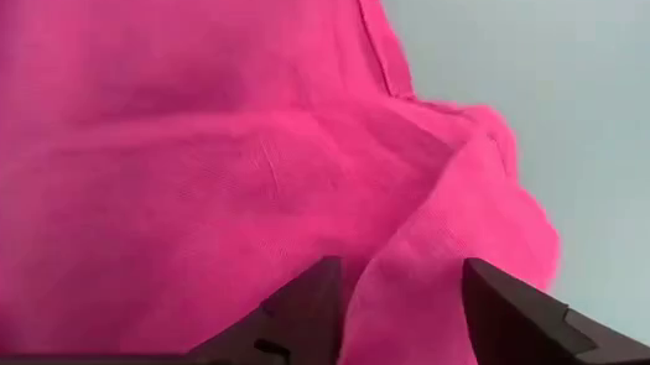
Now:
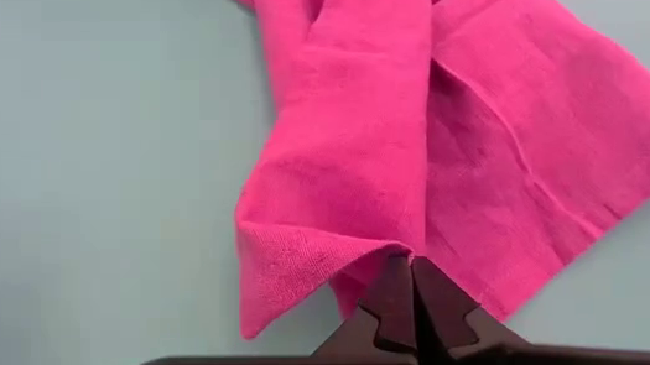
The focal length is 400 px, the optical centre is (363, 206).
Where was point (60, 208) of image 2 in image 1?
out of view
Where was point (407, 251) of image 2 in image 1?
moved
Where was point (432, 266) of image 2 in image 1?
on the gripper
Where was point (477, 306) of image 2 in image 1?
on the gripper
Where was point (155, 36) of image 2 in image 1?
out of view
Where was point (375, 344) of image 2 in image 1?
on the gripper
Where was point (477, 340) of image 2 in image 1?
on the gripper
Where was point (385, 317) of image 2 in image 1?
on the gripper
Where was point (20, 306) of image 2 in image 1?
out of view
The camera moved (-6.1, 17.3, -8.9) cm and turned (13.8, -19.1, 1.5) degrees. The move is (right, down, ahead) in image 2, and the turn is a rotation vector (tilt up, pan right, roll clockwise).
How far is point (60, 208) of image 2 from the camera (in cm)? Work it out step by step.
In image 1: out of view, so can't triangulate
Depth by eye ≈ 16.0 cm
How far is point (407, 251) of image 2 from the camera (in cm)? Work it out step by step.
In image 1: it moved, so can't triangulate
Depth by eye ≈ 11.5 cm
